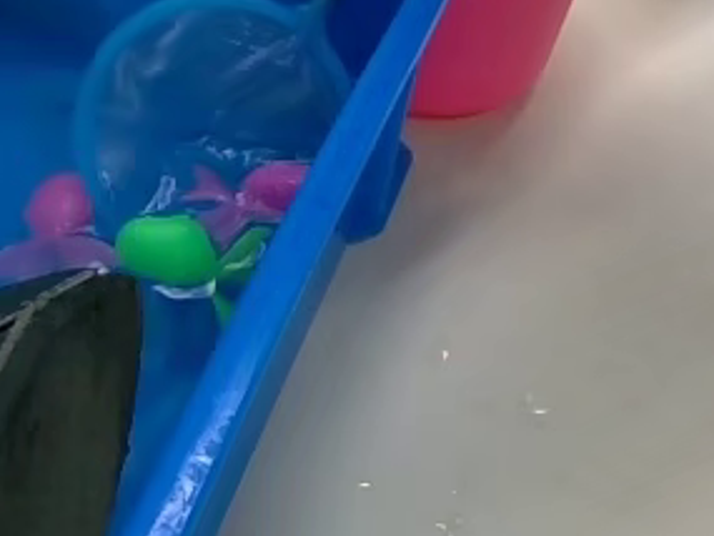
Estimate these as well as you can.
Prompt: Find the depth of the spot at pixel (x=615, y=126).
Response: 0.376 m

Prompt: Order the spot at pixel (x=387, y=519) and the spot at pixel (x=690, y=244) by distance to the camera: which is closest?
Response: The spot at pixel (x=387, y=519)

Prompt: What's the distance to the spot at pixel (x=707, y=63) from the camera position?
Response: 0.414 m

Prompt: What is the depth value of the spot at pixel (x=377, y=389)?
Response: 0.276 m

